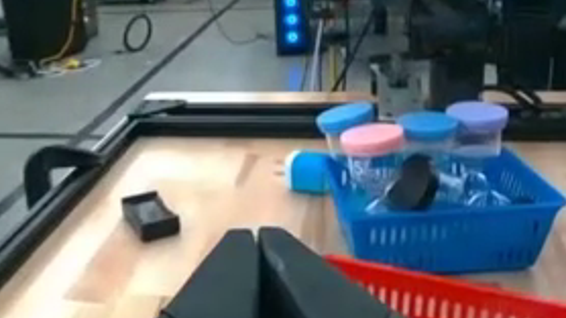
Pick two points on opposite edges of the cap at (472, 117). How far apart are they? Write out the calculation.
Real span ≈ 3.8 cm
Edges: (453, 117), (507, 117)
Span in the image = 507 − 453 = 54 px
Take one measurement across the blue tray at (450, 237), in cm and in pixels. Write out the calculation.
Real span ≈ 15.0 cm
Edges: (338, 220), (563, 206)
Span in the image = √((563 − 338)² + (220 − 206)²) = 225 px
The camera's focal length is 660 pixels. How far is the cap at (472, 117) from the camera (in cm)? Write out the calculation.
Depth = focal length × real span / span in the image = 660 × 3.8 / 54 = 46.4 cm
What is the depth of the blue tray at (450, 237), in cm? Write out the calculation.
Depth = focal length × real span / span in the image = 660 × 15.0 / 225 = 44.0 cm
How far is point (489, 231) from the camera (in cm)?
45.3
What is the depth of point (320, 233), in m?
0.542
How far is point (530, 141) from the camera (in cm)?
68.9
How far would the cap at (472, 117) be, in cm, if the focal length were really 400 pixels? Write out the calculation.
Depth = focal length × real span / span in the image = 400 × 3.8 / 54 = 28.1 cm
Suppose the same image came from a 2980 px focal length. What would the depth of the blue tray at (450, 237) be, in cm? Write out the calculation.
Depth = focal length × real span / span in the image = 2980 × 15.0 / 225 = 198.7 cm
